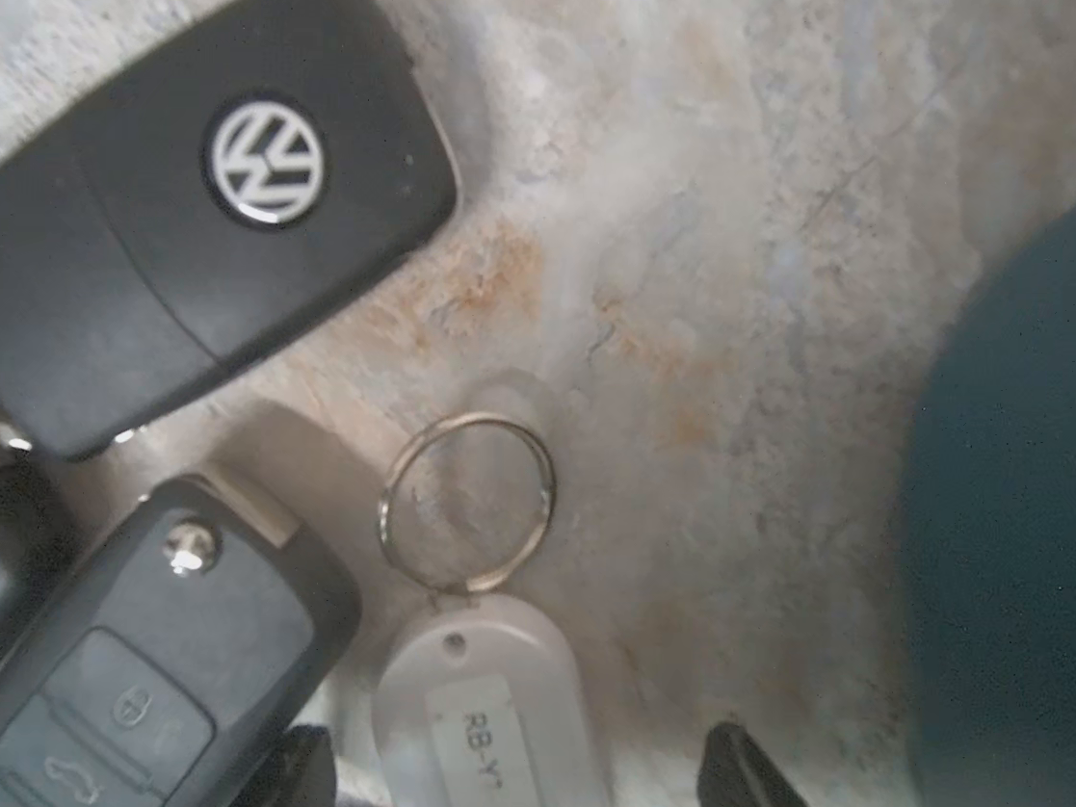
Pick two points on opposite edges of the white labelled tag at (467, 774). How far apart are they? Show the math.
Actual size ~ 3.2 cm
Edges: (388, 791), (598, 748)
Apparent size = sqrt((598 - 388)**2 + (791 - 748)**2) = 214 px
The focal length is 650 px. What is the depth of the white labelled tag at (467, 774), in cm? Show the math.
Depth = focal length * actual size / apparent size = 650 * 3.2 / 214 = 9.7 cm
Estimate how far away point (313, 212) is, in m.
0.073
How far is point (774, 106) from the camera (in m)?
0.091
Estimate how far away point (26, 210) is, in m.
0.076
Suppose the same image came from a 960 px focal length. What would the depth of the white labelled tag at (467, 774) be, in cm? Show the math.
Depth = focal length * actual size / apparent size = 960 * 3.2 / 214 = 14.4 cm
